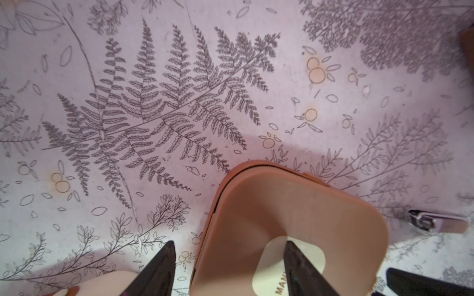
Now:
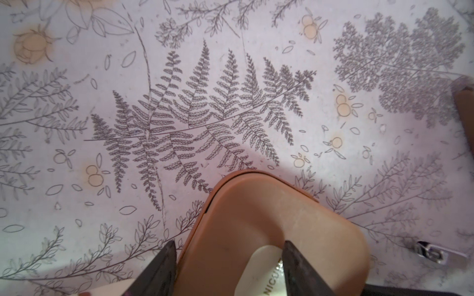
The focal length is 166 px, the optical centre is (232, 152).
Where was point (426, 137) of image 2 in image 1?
[422, 93]
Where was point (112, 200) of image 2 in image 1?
[83, 204]
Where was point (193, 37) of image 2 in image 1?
[130, 17]
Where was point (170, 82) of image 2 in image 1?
[115, 75]
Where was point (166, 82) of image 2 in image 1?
[111, 76]
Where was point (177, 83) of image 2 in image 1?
[122, 74]
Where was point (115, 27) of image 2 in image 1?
[42, 21]
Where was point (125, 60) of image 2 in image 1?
[62, 58]
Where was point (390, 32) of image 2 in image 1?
out of view
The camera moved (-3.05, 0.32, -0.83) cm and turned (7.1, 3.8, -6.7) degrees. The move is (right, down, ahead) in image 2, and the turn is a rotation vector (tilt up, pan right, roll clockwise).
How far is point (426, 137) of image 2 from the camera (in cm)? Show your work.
Match in image 1: (422, 93)
Lens distortion: small
Without the rotation = (422, 93) rotated by (-7.1, -3.8, 6.7) degrees = (398, 138)
Parallax in x = 398 - 426 = -28 px
Pixels from centre = 398 - 232 = 166 px
Depth = (focal length * move right - pixels from centre * move ahead) / parallax = (166 * (-3.05) - 166 * (-0.83)) / (-28) = (-506.3 - (-137.78)) / (-28) = -368.52 / (-28) = 13.2 cm
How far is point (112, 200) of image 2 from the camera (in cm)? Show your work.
Match in image 1: (83, 204)
Lens distortion: small
Without the rotation = (83, 204) rotated by (-7.1, -3.8, 6.7) degrees = (47, 211)
Parallax in x = 47 - 112 = -65 px
Pixels from centre = 47 - 232 = -185 px
Depth = (focal length * move right - pixels from centre * move ahead) / parallax = (166 * (-3.05) - (-185) * (-0.83)) / (-65) = (-506.3 - 153.55) / (-65) = -659.85 / (-65) = 10.2 cm
